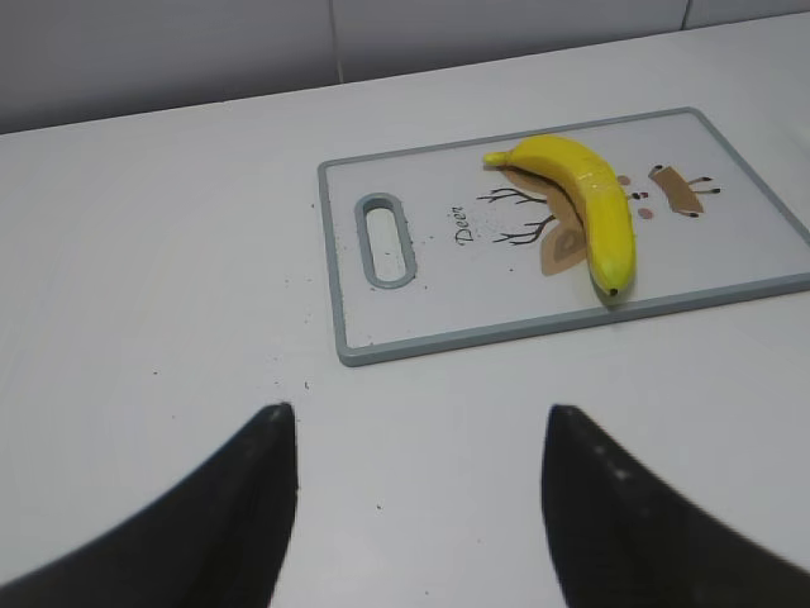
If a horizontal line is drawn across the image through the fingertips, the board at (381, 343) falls above it.
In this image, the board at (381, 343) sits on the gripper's left.
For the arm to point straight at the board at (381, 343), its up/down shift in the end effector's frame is 0.116 m down.
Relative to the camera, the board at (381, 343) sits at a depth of 0.430 m.
